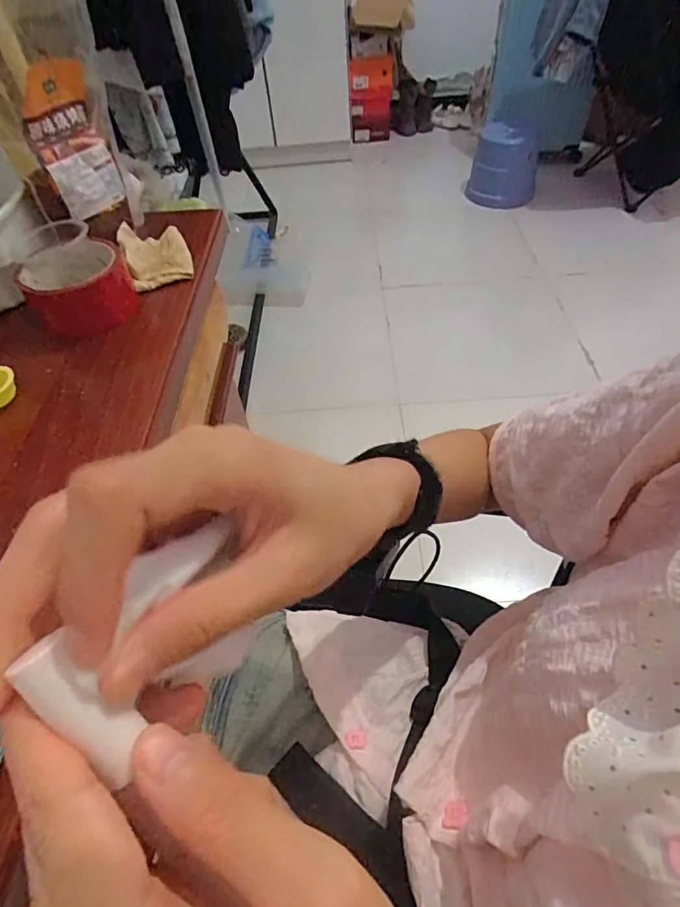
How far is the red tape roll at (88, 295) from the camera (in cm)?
41.9
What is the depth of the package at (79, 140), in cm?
43.8
